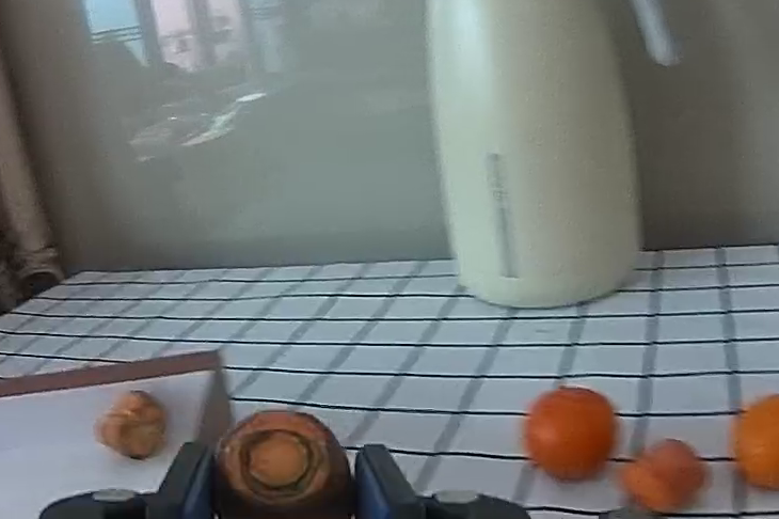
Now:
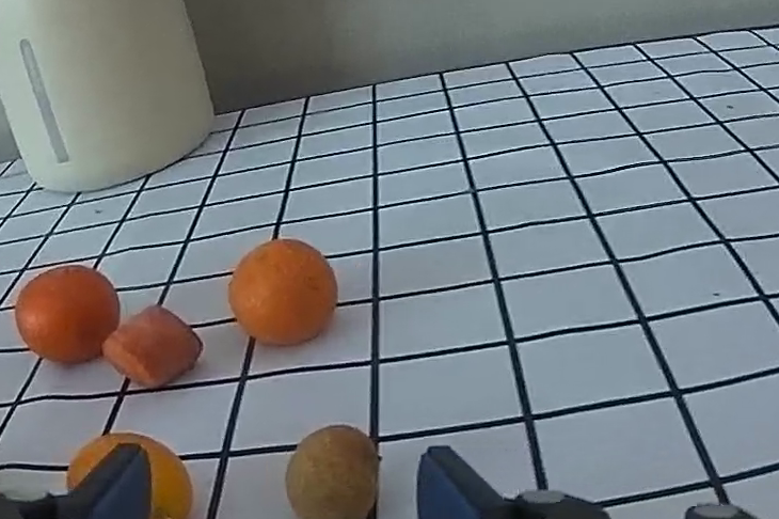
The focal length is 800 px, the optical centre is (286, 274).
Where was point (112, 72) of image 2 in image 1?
[571, 199]
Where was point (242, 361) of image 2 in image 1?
[733, 498]
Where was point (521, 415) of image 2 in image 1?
out of view
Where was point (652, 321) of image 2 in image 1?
out of view
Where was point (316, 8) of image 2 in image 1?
[732, 160]
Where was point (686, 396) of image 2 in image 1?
out of view
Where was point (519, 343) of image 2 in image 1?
out of view
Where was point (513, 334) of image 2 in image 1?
out of view
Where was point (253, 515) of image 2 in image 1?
out of view
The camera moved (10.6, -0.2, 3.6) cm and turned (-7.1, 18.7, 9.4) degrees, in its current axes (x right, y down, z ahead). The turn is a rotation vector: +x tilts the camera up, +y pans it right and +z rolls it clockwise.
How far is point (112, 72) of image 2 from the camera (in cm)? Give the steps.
In image 1: (571, 199)
Lens distortion: too large to triangulate
Depth by eye ≈ 45.2 cm
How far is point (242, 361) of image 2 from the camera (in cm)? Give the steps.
In image 1: (733, 498)
Lens distortion: too large to triangulate
Depth by eye ≈ 29.0 cm
